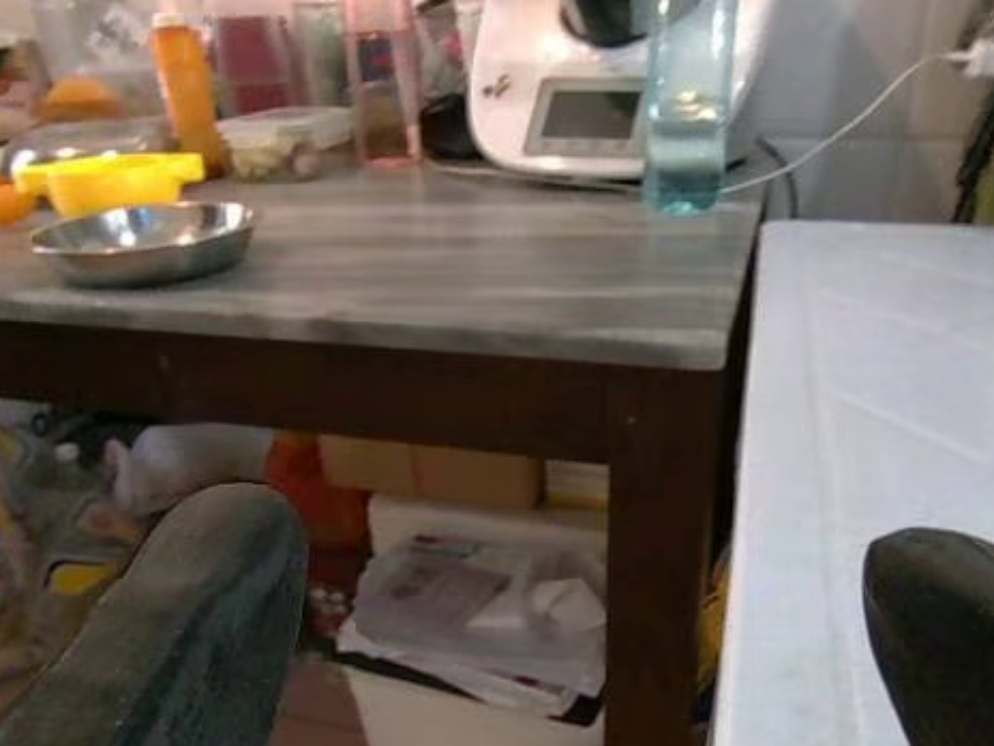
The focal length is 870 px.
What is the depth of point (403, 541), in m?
1.122
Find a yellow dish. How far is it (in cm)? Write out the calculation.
Position in the image: (110, 178)
Edge pixels: (26, 194), (205, 168)
Span in pixels = sqrt((205 - 26)^2 + (194 - 168)^2) = 181 px
Real span ≈ 14.1 cm
Depth = focal length * real span / span in pixels = 870 * 14.1 / 181 = 67.8 cm
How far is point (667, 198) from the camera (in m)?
0.723
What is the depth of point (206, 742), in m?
0.071
